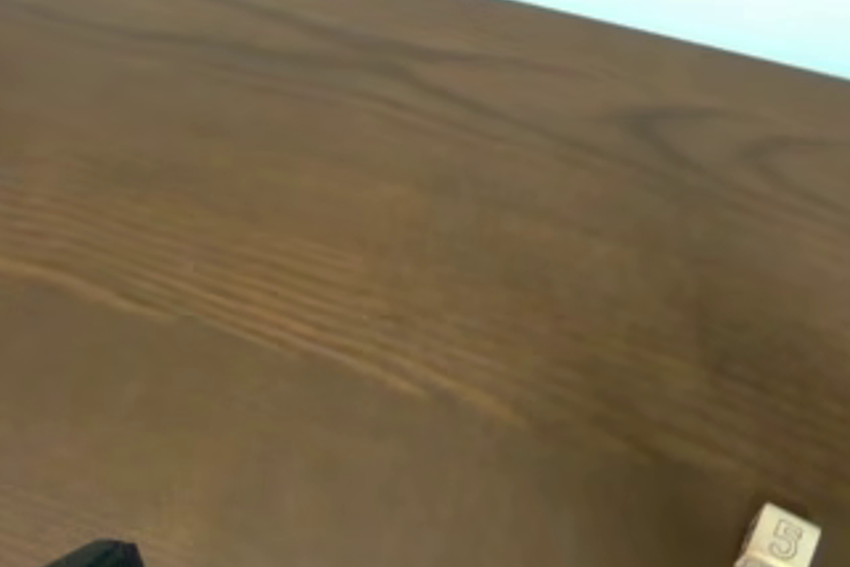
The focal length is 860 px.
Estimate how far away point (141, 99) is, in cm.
61.3
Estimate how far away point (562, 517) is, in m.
0.457
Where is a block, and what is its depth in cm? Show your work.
Position in the image: (782, 536)
Edges: (746, 534), (809, 563)
Span in pixels = √((809 − 746)² + (563 − 534)²) = 69 px
Physical span ≈ 3.3 cm
Depth = focal length × physical span ÷ span in pixels = 860 × 3.3 ÷ 69 = 41.1 cm
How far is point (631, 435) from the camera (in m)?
0.486
